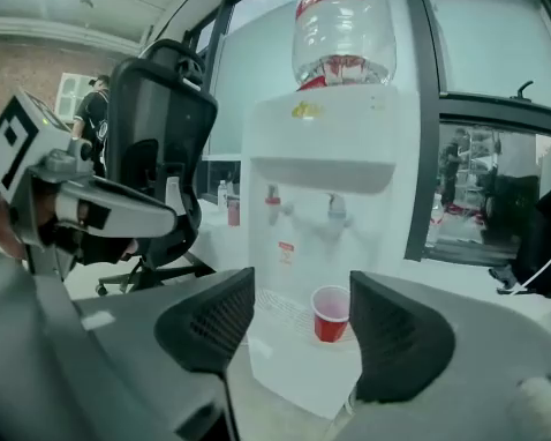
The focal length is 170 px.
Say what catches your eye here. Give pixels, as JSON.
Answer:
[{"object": "large clear bottle", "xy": [345, 7]}, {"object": "cup", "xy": [331, 312]}]

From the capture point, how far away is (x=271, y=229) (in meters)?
0.336

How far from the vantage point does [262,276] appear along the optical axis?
37.0cm

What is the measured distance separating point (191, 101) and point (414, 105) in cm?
67.5

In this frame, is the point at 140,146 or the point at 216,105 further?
the point at 216,105

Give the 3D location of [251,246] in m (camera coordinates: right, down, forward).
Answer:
(-0.047, 0.052, 0.354)

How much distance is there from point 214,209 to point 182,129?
0.761 metres

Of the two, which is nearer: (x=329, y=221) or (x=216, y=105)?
(x=329, y=221)

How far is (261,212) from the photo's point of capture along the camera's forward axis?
33.5 centimetres

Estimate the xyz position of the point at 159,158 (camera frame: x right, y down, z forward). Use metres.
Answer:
(-0.417, -0.203, 0.546)

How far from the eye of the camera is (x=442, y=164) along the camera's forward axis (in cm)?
46.7

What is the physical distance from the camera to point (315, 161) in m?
0.230

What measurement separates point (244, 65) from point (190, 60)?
38.54 inches

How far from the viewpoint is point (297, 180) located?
0.274 meters

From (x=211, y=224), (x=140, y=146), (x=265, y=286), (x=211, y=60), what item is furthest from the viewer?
(x=211, y=60)

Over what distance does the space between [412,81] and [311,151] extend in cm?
77.6

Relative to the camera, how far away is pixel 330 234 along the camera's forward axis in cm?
26.4

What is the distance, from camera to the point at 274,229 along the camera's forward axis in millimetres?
331
